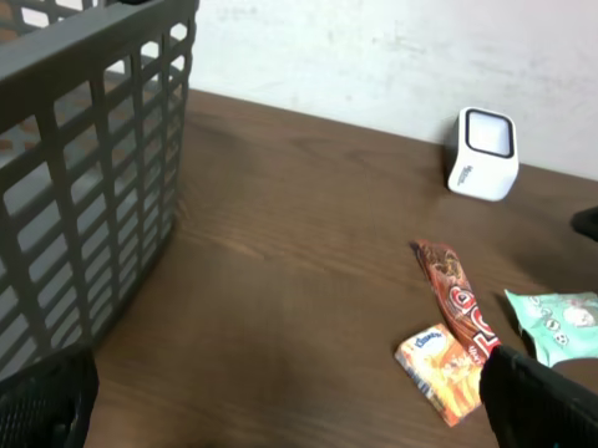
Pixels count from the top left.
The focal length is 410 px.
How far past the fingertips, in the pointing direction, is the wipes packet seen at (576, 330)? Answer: Around 25.6 cm
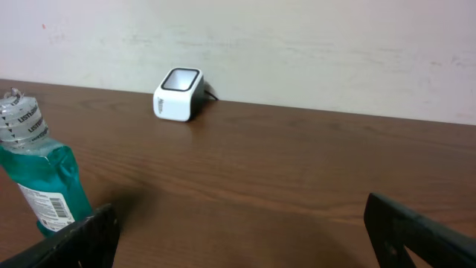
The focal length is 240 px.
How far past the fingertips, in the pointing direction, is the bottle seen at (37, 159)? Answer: Around 9.7 cm
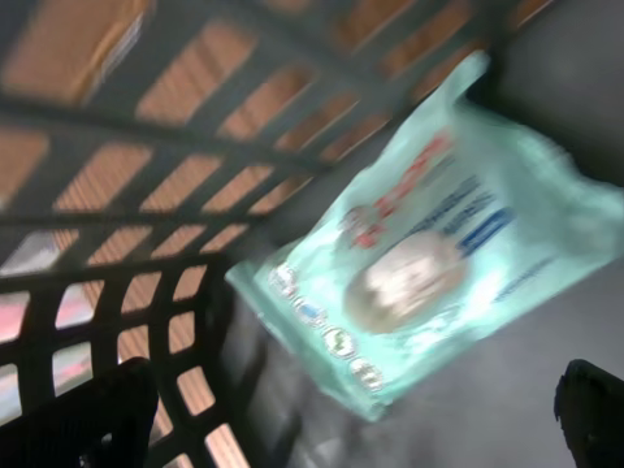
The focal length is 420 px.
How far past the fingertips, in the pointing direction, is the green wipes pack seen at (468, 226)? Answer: Around 4.0 cm
